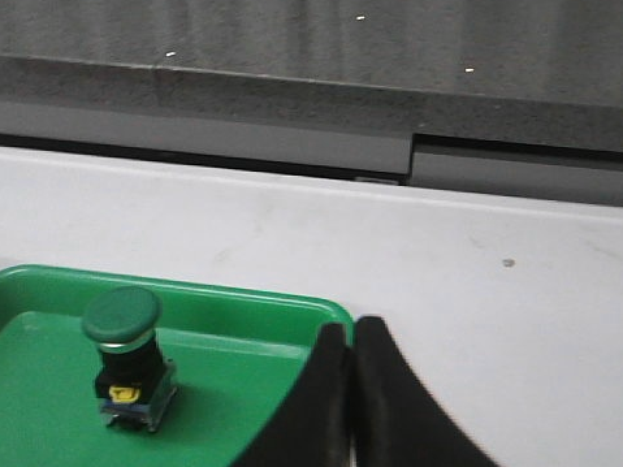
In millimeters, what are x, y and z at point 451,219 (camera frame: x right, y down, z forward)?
(117, -12, 527)

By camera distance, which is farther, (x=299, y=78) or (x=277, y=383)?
(x=299, y=78)

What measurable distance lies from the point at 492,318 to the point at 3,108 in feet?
1.58

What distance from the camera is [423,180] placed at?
0.57 meters

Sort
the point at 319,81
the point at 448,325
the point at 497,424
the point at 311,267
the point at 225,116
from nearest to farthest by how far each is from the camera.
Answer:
the point at 497,424
the point at 448,325
the point at 311,267
the point at 319,81
the point at 225,116

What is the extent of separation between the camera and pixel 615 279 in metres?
0.47

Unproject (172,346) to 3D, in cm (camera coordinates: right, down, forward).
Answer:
(-8.8, 7.2, 42.1)

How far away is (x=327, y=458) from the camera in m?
0.07

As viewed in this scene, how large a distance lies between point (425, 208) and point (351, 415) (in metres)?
0.46

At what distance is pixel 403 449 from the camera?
0.244 ft

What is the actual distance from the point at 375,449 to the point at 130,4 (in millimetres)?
677

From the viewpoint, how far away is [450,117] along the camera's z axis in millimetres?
510

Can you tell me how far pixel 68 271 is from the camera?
443 mm

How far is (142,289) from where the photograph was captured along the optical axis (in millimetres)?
349

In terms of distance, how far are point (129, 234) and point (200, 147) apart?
0.401 ft

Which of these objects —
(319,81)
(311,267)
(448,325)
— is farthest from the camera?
(319,81)

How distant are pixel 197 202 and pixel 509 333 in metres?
0.28

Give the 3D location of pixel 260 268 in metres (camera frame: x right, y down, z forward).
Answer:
(-0.038, 0.026, 0.482)

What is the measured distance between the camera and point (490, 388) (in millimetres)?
390

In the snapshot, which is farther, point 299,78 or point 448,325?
point 299,78

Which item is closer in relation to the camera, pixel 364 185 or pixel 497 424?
pixel 497 424

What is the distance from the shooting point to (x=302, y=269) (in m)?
0.48

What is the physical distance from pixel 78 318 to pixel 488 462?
41.2cm
